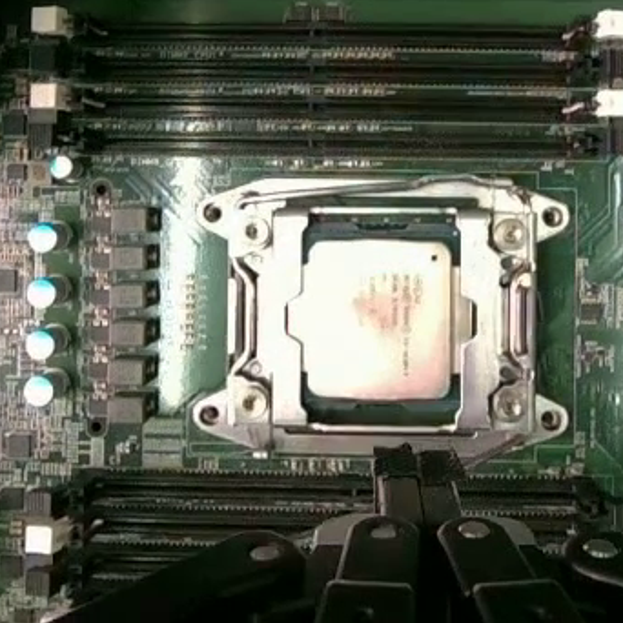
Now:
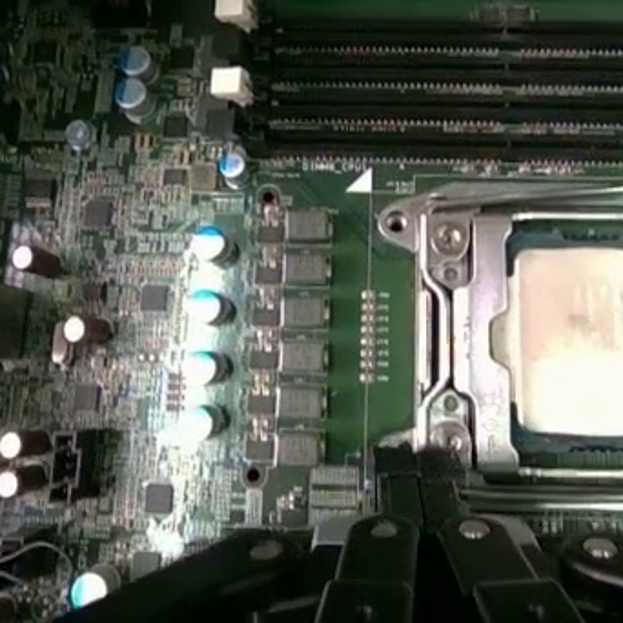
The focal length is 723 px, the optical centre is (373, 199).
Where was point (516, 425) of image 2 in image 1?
[306, 389]
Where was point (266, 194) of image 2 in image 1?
[99, 186]
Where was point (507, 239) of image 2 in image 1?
[303, 232]
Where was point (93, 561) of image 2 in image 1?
out of view
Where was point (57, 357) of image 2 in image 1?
out of view
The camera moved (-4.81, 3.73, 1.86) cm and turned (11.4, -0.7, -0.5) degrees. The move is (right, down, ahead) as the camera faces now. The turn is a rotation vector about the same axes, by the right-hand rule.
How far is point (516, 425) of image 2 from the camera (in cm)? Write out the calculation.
Match in image 1: (306, 389)
Lens distortion: small
Corrected for the turn = (306, 389) rotated by (-11.4, 0.7, 0.5) degrees = (308, 553)
Shift in x = 308 - 516 = -208 px
Pixels from centre = 308 - 373 = -65 px
Depth = (focal length * move right - pixels from centre * move ahead) / shift = (723 * (-4.81) - (-65) * 1.86) / (-208) = (-3477.63 - (-120.9)) / (-208) = -3356.73 / (-208) = 16.1 cm
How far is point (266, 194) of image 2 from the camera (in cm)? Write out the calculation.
Match in image 1: (99, 186)
Lens distortion: small
Corrected for the turn = (99, 186) rotated by (-11.4, 0.7, 0.5) degrees = (104, 329)
Shift in x = 104 - 266 = -162 px
Pixels from centre = 104 - 373 = -269 px
Depth = (focal length * move right - pixels from centre * move ahead) / shift = (723 * (-4.81) - (-269) * 1.86) / (-162) = (-3477.63 - (-500.34)) / (-162) = -2977.29 / (-162) = 18.4 cm
